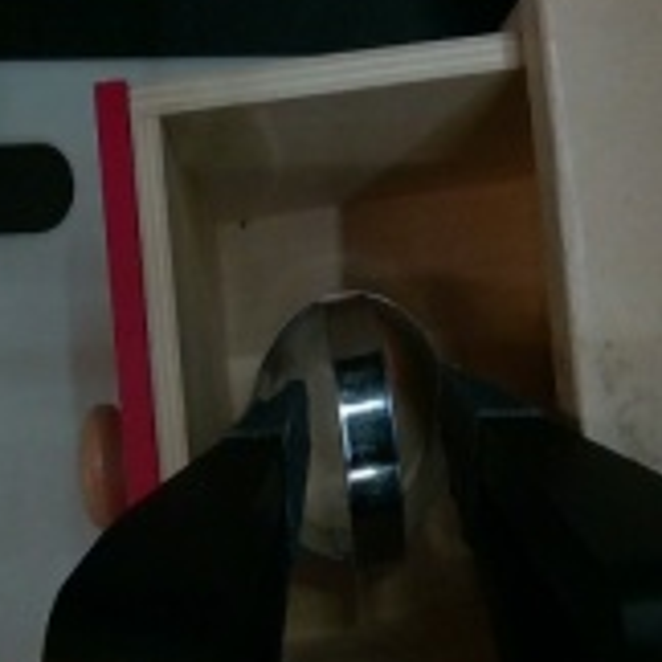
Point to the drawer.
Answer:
[439, 198]

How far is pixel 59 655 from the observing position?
71 mm

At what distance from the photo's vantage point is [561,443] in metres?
0.101

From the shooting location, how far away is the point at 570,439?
0.102 m

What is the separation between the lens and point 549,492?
0.089 m

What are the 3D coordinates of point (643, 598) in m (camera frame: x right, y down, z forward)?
(0.035, 0.022, 0.070)

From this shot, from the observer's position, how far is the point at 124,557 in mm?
78

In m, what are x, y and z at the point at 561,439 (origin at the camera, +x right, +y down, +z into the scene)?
(0.037, 0.013, 0.102)

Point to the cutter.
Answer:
[353,394]

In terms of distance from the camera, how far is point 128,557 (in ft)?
0.256

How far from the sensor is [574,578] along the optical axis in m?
0.081

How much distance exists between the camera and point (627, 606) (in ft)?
0.230
